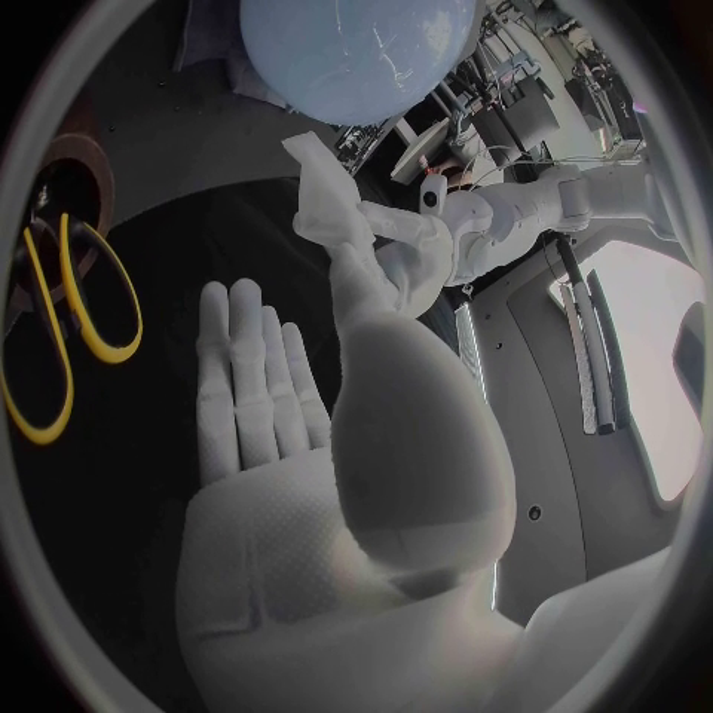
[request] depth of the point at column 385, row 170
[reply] 7.2 ft from the camera.
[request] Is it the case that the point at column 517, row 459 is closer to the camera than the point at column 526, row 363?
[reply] Yes.
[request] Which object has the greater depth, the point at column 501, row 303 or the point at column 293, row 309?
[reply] I think the point at column 501, row 303.
